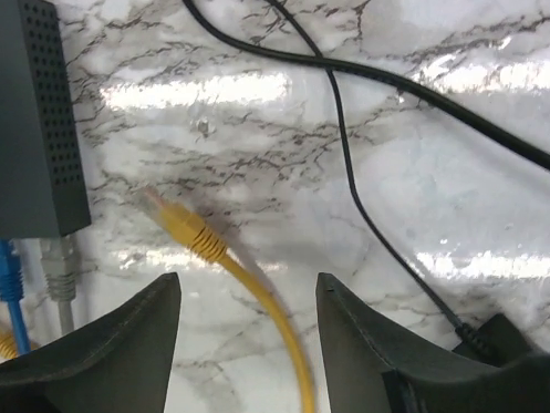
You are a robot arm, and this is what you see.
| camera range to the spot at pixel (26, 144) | 17.8 cm |
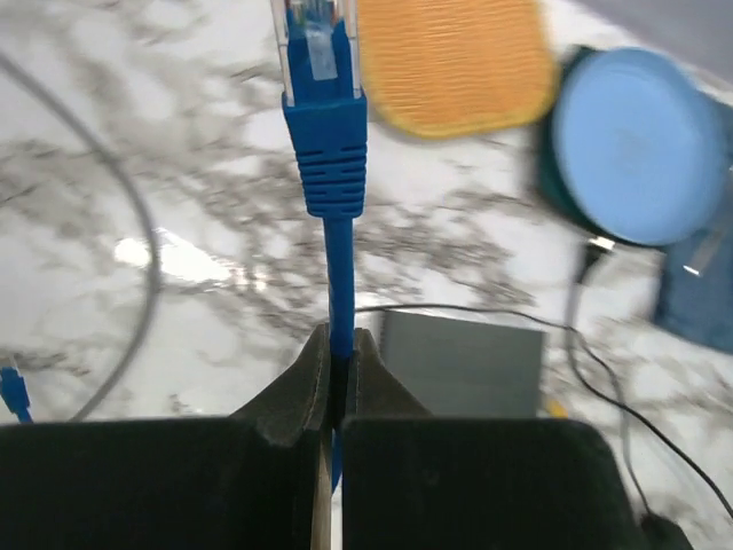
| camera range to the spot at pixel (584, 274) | 45.5 cm |
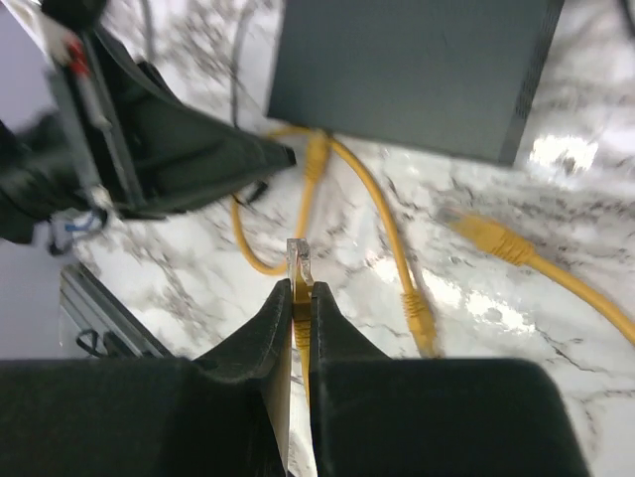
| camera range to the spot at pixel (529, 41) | 15.8 cm |
